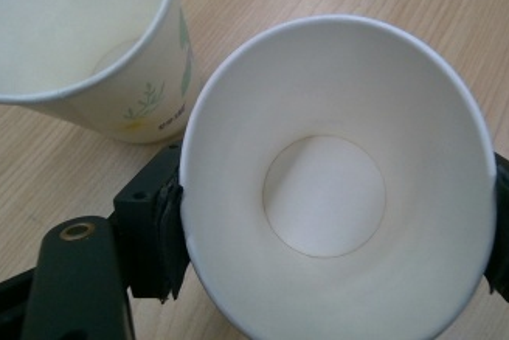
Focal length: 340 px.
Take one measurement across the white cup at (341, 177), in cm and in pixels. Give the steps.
True size ≈ 7.2 cm
Edges: (180, 177), (494, 177)
Size in the image = 494 − 180 = 314 px
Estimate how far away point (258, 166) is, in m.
0.128
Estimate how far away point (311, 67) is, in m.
0.095
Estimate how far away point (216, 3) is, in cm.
17.6
